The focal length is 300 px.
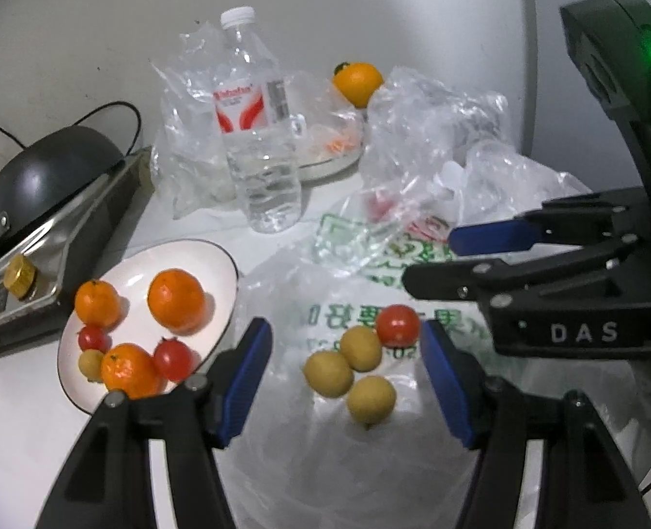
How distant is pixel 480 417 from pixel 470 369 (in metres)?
0.019

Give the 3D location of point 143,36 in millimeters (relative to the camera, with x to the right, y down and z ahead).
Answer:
(-363, -430, 361)

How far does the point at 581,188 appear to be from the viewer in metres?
0.187

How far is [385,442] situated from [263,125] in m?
0.250

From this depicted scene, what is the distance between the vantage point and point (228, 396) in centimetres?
7.4

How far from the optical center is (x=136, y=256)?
0.248 meters

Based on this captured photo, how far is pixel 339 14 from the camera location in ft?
1.428

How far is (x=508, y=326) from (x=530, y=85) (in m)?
0.932

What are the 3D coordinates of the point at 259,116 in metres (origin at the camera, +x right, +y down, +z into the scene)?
(-0.058, -0.125, 0.227)

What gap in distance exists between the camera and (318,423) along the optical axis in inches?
5.64

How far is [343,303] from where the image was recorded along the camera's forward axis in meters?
0.213

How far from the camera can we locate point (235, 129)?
0.235m

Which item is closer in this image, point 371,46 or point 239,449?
point 239,449

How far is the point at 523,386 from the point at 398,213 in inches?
6.23

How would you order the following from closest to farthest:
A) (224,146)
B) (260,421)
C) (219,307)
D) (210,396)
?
(210,396) → (260,421) → (219,307) → (224,146)

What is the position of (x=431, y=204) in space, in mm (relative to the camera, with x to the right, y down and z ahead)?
(84, -48, 221)

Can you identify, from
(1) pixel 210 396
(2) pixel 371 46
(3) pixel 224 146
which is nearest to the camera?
(1) pixel 210 396

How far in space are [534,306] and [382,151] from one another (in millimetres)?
215

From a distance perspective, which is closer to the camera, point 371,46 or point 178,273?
point 178,273

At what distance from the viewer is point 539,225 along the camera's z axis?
0.413ft

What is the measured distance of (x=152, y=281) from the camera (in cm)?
18.3
